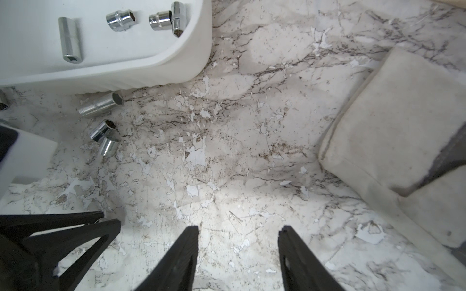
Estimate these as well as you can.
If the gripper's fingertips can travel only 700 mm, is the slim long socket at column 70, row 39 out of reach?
no
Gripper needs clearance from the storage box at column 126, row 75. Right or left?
right
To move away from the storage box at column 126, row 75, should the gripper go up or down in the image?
down
